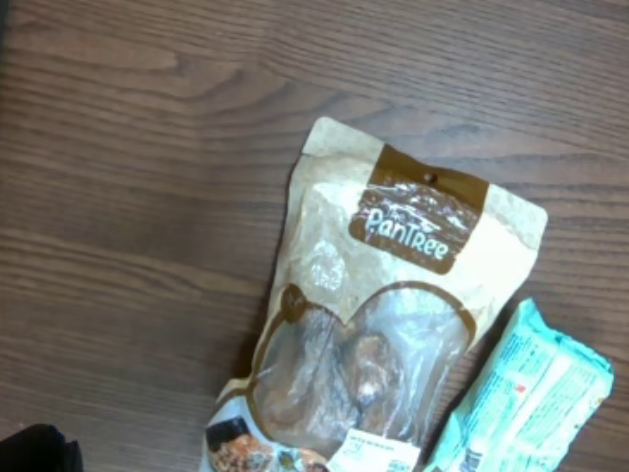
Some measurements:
distance from the surface at (283, 28) to the surface at (335, 250) is roughly 13.8cm
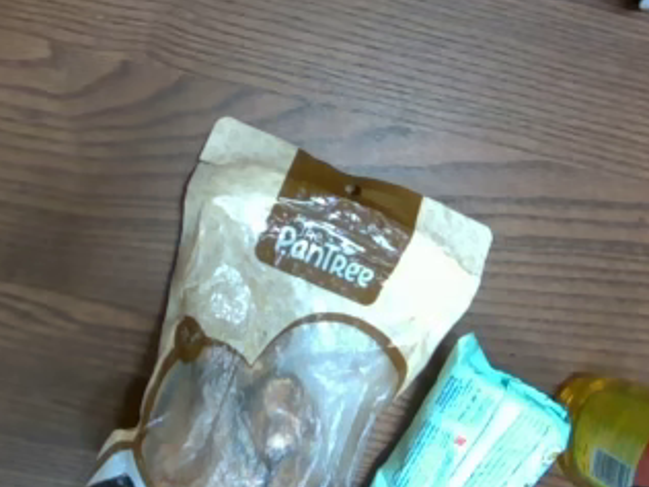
distance from the surface at (138, 97) to the surface at (576, 327) is roughly 26.6cm
